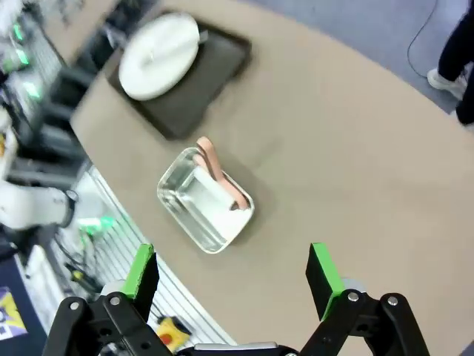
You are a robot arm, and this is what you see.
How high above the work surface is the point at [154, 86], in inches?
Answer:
0.7 inches
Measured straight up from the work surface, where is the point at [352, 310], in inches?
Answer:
14.7 inches
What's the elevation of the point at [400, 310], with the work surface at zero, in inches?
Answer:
14.6 inches
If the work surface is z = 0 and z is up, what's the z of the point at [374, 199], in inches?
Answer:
0.0 inches
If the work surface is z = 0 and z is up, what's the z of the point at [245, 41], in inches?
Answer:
0.7 inches
